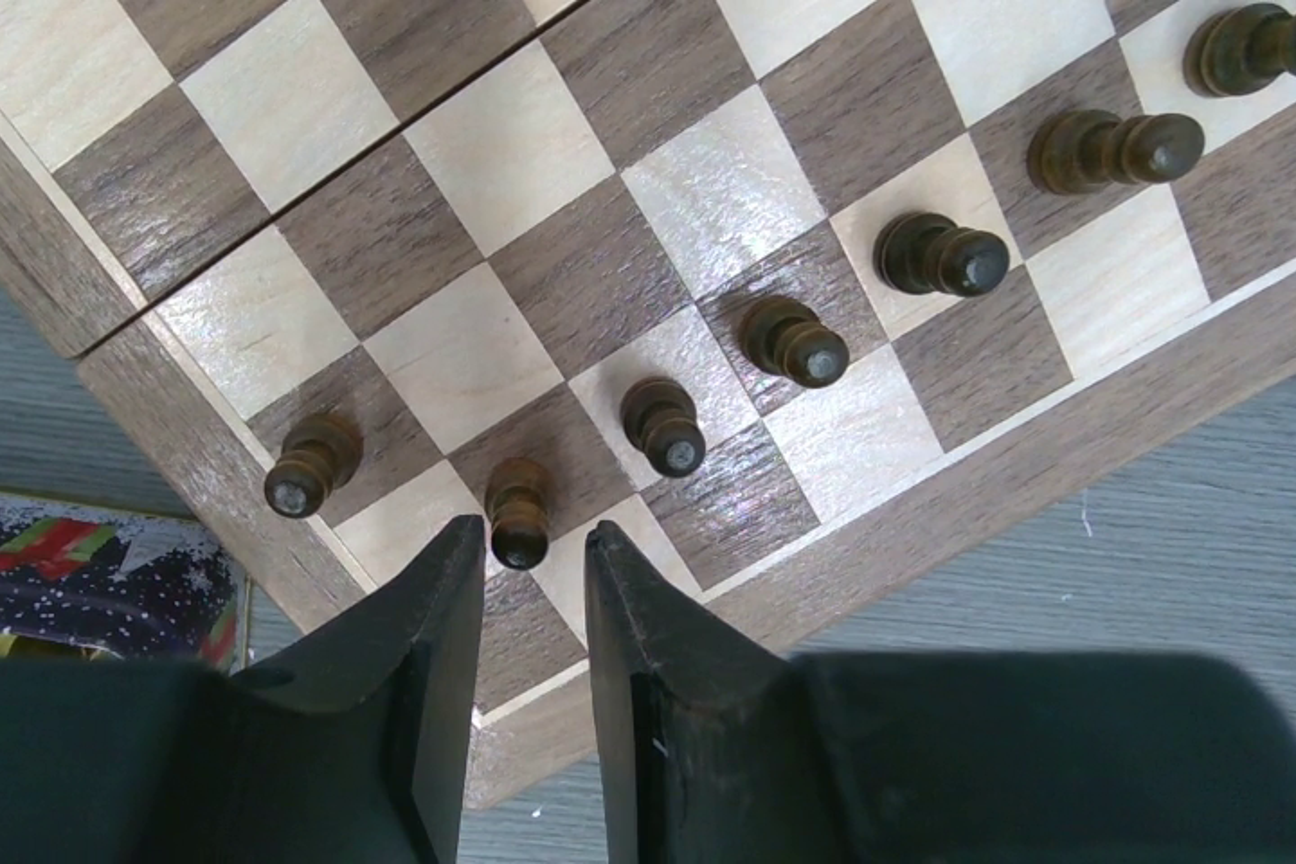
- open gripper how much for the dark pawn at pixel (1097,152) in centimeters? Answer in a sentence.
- A gripper closing on the dark pawn at pixel (1097,152) needs an opening of about 1.1 cm.
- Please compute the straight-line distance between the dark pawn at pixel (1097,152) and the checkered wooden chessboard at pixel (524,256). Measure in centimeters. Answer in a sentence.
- The distance separating the dark pawn at pixel (1097,152) and the checkered wooden chessboard at pixel (524,256) is roughly 10.5 cm.
